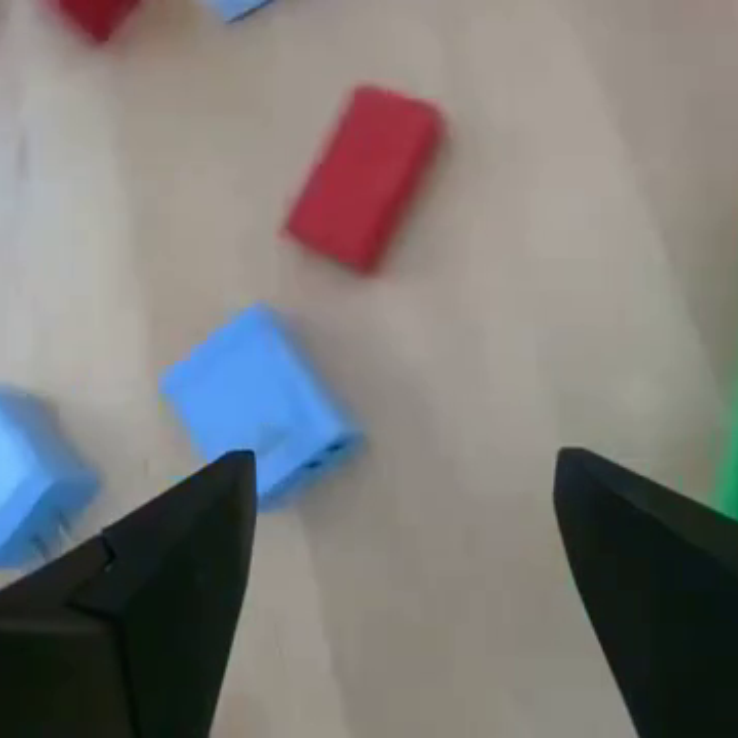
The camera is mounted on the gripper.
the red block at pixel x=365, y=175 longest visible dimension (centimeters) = 6.5
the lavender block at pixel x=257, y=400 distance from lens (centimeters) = 21.9
